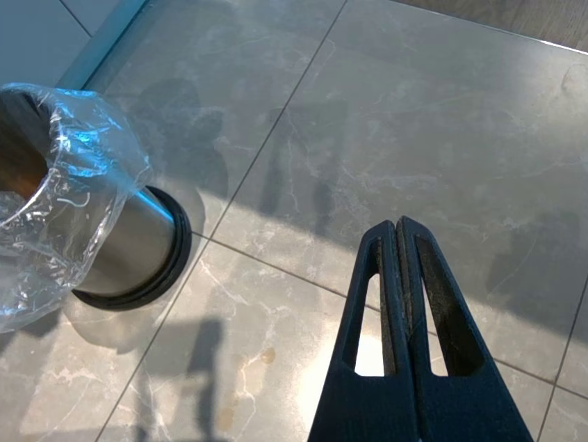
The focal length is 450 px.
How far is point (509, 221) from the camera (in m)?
0.694
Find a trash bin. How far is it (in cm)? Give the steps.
Pixel: (35, 143)
Edges: (36, 86), (62, 295)
Span in pixels = sqrt((62 - 36)^2 + (295 - 86)^2) = 211 px
True span ≈ 24.0 cm
Distance = focal length * true span / span in pixels = 450 * 24.0 / 211 = 51.2 cm
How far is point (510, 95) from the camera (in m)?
0.765
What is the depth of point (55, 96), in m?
0.506
